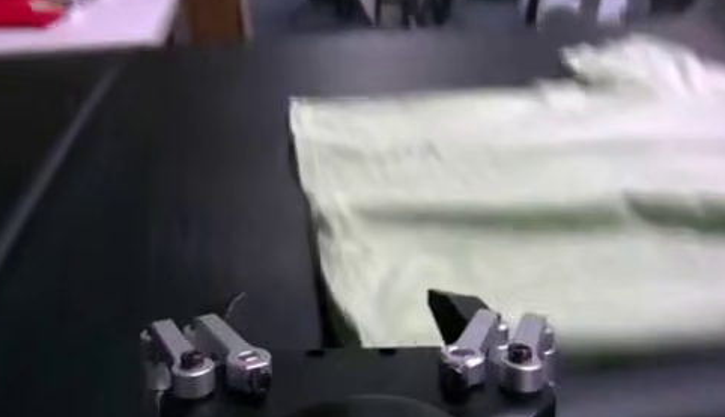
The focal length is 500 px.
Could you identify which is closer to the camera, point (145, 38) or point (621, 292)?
point (621, 292)

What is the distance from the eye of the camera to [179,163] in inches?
16.39

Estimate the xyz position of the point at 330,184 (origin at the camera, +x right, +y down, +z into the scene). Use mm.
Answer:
(-27, -19, 395)

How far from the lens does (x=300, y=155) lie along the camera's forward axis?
429mm

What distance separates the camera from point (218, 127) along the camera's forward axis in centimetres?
47.0

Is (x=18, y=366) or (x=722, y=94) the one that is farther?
(x=722, y=94)

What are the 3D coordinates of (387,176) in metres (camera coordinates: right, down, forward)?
(0.019, -0.026, 0.406)

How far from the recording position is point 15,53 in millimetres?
620

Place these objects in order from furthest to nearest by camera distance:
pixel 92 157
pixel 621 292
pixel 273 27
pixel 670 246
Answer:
pixel 273 27 > pixel 92 157 > pixel 670 246 > pixel 621 292

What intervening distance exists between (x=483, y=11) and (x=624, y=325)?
3.537 metres

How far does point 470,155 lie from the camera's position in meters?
0.436

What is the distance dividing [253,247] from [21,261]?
0.156 m

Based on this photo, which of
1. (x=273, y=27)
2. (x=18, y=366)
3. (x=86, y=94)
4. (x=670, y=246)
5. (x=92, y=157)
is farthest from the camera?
(x=273, y=27)

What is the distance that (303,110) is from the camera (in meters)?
0.493

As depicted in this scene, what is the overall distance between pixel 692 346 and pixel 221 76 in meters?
0.499

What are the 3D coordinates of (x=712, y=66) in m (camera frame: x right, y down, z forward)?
(0.416, -0.169, 0.615)

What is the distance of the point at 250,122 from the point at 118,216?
17.0cm

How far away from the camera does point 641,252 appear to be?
347 millimetres

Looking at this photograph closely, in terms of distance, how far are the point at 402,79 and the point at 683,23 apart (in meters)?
0.476

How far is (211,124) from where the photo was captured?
1.560 feet

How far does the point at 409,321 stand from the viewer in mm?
289

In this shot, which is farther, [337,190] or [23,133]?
[23,133]

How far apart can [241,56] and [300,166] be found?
0.275 metres
